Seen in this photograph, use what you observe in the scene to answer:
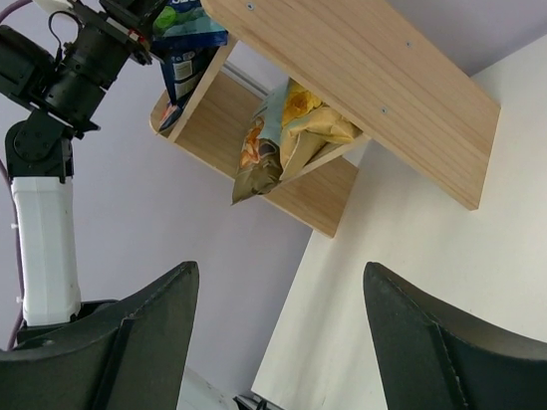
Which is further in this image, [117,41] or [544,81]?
[544,81]

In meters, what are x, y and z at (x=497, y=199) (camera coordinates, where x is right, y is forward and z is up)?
(0.320, 0.546, 0.008)

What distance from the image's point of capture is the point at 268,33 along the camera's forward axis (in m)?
0.462

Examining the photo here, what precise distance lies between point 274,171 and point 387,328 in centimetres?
57.4

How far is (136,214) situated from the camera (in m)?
0.887

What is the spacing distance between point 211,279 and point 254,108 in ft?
1.342

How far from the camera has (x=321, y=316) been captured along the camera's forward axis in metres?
0.782

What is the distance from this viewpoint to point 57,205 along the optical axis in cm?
46.5

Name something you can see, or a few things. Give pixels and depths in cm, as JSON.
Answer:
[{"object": "shelf", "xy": [360, 59], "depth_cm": 51.9}]

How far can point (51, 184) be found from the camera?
0.458m

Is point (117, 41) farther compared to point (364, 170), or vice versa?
point (364, 170)

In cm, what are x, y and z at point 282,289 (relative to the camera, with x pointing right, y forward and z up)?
(2.3, 100.4, -21.8)

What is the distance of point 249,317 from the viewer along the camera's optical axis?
95.3cm

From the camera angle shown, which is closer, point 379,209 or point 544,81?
point 544,81

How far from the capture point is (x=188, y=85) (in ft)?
1.886

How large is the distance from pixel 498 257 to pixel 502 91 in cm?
32.4

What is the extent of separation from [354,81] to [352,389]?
461 millimetres

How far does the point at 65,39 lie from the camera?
2.867ft
